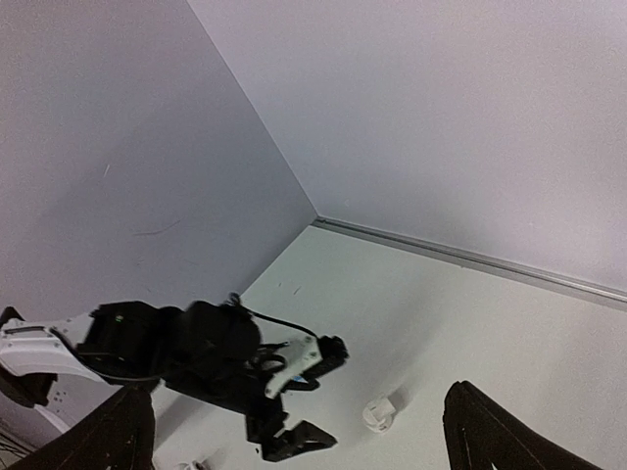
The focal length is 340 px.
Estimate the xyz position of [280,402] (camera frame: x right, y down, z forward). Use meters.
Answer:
(-0.027, 0.176, 0.327)

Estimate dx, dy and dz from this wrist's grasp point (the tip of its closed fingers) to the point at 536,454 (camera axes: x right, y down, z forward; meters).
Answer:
(0.045, -0.006, -0.046)

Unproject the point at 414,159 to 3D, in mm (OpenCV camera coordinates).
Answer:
(192, -136, 567)

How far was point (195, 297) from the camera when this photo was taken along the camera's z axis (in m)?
0.802

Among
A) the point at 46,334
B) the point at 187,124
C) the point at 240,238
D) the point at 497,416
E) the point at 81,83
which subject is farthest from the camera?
the point at 240,238

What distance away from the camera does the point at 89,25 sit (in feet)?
1.713

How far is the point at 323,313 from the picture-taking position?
2.220 ft

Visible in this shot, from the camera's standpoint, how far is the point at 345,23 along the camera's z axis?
0.453 metres

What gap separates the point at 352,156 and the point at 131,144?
1.563 feet

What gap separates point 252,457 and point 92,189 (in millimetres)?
611

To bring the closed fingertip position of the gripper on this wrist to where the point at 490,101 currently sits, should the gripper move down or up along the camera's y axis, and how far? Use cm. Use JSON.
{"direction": "up", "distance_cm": 23.2}

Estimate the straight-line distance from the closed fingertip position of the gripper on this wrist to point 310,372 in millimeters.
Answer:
261

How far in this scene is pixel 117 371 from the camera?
0.880 ft

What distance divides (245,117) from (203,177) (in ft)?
0.613

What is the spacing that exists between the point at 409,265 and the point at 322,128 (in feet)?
1.102

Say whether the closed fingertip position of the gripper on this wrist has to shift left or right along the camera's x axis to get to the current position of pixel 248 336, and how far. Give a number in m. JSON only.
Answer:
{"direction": "left", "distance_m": 0.054}

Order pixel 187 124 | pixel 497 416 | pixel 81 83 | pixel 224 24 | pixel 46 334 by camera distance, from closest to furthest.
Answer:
1. pixel 497 416
2. pixel 46 334
3. pixel 81 83
4. pixel 224 24
5. pixel 187 124

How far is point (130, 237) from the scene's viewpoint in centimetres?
68.2

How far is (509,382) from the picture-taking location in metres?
0.390

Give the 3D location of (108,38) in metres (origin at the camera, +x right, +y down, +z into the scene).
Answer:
(-0.427, -0.425, 0.556)

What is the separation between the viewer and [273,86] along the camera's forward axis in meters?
0.694

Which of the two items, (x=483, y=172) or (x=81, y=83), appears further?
(x=81, y=83)

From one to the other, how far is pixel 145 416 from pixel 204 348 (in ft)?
0.603

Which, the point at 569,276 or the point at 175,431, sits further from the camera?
the point at 175,431

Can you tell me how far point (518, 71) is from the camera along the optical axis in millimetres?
324

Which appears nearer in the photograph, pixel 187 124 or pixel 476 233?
pixel 476 233

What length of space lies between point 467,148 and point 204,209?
0.586 m
